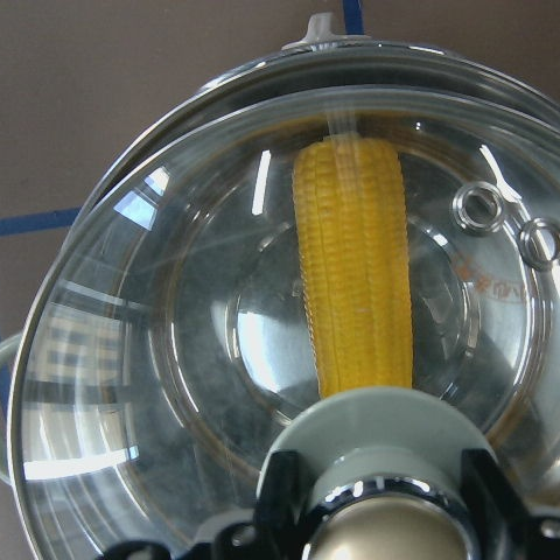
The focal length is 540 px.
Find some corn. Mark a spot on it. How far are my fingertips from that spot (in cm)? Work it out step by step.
Where the fingertips would meet: pixel (379, 479), depth ≈ 16.0 cm
Corn: pixel (348, 183), depth ≈ 22.2 cm
Ahead = object depth - fingertip depth = 22.2 - 16.0 = 6.2 cm
Right of the fingertips ≈ -0.9 cm
Down from the fingertips ≈ -9.8 cm
Distance = √(ahead² + right² + down²) = √(6.2² + (-0.9)² + (-9.8)²) = 11.6 cm
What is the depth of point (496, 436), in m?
0.285
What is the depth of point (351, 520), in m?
0.124
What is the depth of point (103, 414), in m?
0.212
